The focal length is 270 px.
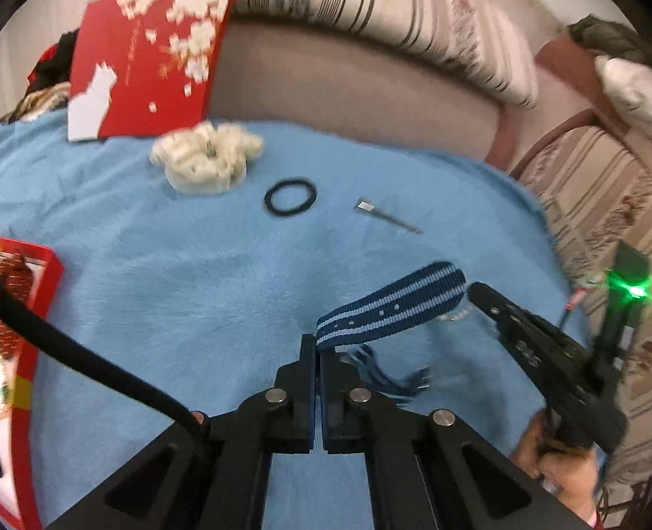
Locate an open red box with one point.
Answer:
[21,351]

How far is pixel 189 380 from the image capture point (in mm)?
149

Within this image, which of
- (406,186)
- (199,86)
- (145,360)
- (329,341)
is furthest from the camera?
(406,186)

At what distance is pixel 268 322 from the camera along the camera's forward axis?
0.617 ft

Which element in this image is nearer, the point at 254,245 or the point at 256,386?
the point at 256,386

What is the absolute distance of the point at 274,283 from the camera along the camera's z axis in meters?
0.207

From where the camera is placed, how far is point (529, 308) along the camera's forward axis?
28.4 cm

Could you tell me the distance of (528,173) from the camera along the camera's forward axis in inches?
18.39

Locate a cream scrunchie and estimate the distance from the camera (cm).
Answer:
(208,158), 24.0 cm

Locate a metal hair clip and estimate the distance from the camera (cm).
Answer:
[385,215], 29.1 cm

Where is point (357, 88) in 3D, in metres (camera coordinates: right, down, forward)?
(0.053, -0.284, 0.360)

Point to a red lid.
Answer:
[147,61]

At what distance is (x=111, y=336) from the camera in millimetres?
142

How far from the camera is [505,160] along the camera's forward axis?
0.472 metres

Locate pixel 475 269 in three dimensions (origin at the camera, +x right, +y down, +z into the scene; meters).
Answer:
(0.183, 0.005, 0.289)

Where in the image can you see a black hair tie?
(291, 197)

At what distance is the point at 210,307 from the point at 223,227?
7.9cm

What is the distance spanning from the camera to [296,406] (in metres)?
0.075

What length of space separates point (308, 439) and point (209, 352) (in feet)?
0.412

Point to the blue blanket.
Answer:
[190, 295]

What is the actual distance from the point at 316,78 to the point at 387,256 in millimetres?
303

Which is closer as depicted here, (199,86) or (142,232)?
(142,232)

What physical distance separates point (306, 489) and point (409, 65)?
0.547m
